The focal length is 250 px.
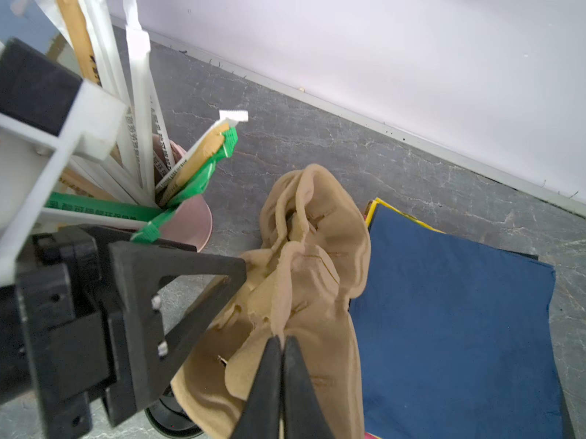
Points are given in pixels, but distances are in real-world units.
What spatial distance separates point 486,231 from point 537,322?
0.428ft

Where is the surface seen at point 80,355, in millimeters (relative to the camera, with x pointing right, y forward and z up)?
(-78, 87, -47)

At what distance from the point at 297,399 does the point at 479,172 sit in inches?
18.18

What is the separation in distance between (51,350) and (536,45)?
0.46 m

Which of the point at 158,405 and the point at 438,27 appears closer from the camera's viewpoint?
the point at 158,405

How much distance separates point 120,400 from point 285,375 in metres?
0.07

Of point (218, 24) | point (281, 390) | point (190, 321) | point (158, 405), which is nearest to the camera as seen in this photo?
point (281, 390)

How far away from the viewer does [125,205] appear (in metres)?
0.22

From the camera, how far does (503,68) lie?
305mm

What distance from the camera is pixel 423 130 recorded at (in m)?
0.41

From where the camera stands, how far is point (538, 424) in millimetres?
238

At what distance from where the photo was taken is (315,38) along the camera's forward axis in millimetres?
347

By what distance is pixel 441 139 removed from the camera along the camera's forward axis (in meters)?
0.41

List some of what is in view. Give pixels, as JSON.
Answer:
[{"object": "pulp cup carrier", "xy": [308, 243]}]

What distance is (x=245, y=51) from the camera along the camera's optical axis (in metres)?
0.40

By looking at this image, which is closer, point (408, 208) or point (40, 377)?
point (40, 377)

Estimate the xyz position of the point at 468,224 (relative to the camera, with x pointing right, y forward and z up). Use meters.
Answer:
(0.249, 0.366, -0.006)

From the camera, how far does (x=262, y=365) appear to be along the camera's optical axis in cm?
7.7
